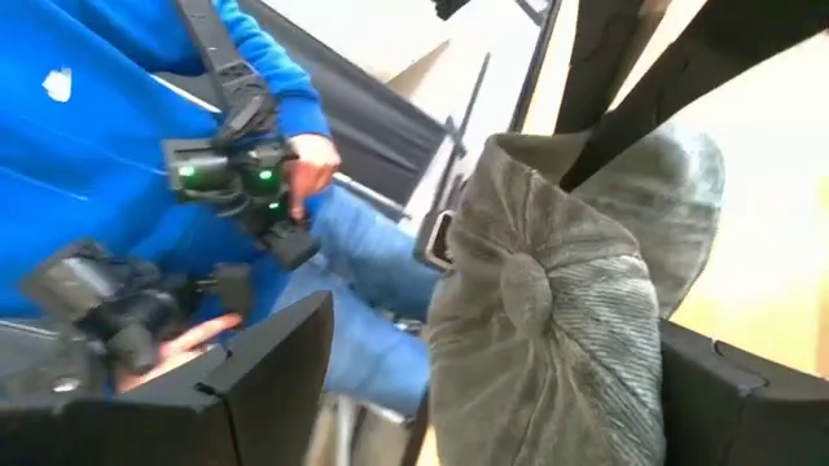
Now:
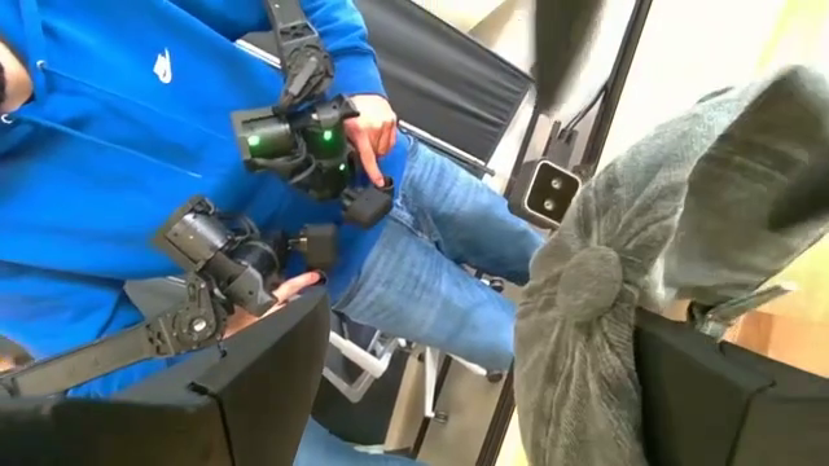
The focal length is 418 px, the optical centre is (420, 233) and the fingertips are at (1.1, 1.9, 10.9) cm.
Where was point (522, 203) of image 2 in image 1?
[425, 251]
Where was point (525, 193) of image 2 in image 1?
[428, 242]
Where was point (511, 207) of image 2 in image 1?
[415, 255]
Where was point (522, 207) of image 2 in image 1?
[425, 255]
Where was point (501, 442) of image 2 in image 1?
out of view
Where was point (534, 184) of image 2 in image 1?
[438, 233]
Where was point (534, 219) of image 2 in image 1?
[434, 266]
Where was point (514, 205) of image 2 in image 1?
[418, 253]
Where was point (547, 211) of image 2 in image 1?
[447, 259]
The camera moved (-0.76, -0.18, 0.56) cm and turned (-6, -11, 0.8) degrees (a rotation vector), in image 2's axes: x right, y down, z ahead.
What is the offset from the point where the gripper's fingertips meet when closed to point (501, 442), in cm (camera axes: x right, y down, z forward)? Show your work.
In image 1: out of view, so can't triangulate
Estimated depth ≈ 32.7 cm
Right of the camera = (x - centre x) * depth / focal length = (501 - 420) * 32.7 / 418 = 6.3 cm
Down from the camera = (y - centre y) * depth / focal length = (442 - 233) * 32.7 / 418 = 16.4 cm
From the fingertips = (right, down, depth) - fingertips = (6.3, 16.4, 32.7) - (1.1, 1.9, 10.9) = (5.2, 14.5, 21.8) cm
Between the fingers? no
